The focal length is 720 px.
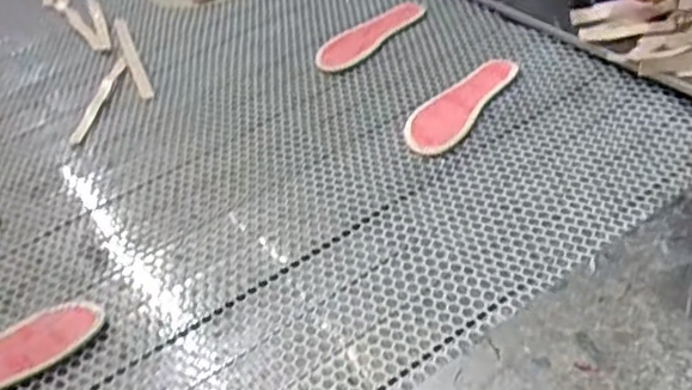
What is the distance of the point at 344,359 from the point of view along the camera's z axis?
0.72 meters

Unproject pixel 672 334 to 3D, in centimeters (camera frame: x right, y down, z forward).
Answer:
(29.3, 12.5, 64.2)

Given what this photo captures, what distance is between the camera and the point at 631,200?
82.0 cm

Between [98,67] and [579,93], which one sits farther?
[98,67]

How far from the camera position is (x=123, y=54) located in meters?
1.21

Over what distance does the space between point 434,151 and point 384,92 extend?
0.488 ft

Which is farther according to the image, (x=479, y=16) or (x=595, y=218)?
(x=479, y=16)

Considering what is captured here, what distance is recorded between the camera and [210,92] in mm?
1091

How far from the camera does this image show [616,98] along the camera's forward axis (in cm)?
94.4

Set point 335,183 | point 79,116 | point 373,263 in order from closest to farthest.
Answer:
1. point 373,263
2. point 335,183
3. point 79,116

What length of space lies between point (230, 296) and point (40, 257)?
0.26 m

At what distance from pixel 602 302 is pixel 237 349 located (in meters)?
0.37

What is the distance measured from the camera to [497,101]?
977mm

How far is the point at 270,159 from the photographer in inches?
37.79

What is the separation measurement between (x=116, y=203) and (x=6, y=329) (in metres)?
0.21

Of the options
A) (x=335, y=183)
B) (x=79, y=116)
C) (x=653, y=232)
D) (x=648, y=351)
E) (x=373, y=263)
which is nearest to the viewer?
(x=648, y=351)

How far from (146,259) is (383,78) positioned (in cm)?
42.7

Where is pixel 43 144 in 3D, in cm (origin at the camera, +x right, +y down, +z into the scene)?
(-43.1, -7.3, 104.3)

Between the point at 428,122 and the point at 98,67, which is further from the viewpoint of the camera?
the point at 98,67

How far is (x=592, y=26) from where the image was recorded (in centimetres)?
102.3

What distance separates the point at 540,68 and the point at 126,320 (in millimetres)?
641

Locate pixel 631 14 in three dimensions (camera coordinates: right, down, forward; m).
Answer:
(0.407, -0.256, 1.013)

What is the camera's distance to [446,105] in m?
0.99
